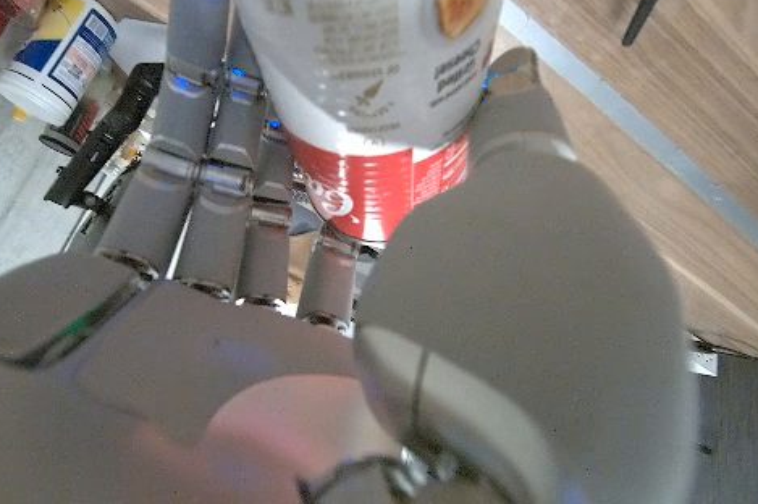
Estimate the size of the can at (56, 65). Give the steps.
Real span ≈ 22.1 cm
Edge pixels: (24, 111), (99, 4)
Span in pixels = √((99 − 24)² + (111 − 4)²) = 131 px
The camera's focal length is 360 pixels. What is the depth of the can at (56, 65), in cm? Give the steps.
Distance = focal length × real span ÷ span in pixels = 360 × 22.1 ÷ 131 = 60.7 cm
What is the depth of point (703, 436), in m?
1.399
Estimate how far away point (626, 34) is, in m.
0.232
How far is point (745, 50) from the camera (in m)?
0.227
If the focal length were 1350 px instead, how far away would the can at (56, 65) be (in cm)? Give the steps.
Distance = focal length × real span ÷ span in pixels = 1350 × 22.1 ÷ 131 = 227.7 cm
